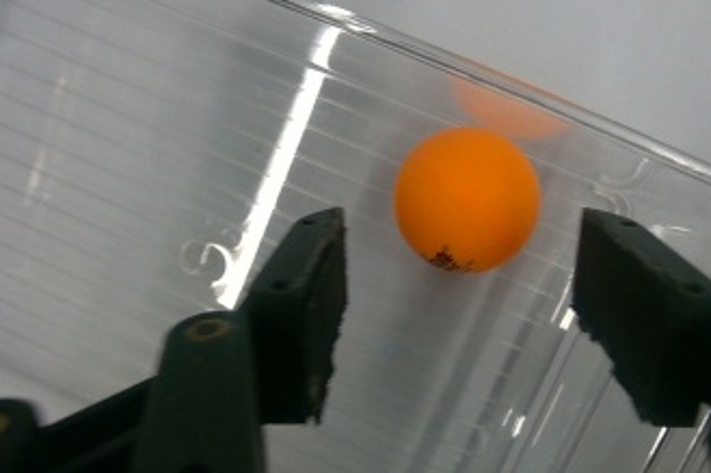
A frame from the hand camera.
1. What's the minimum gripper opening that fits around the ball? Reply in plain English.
4.0 centimetres
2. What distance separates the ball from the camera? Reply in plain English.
11.7 centimetres, roughly.
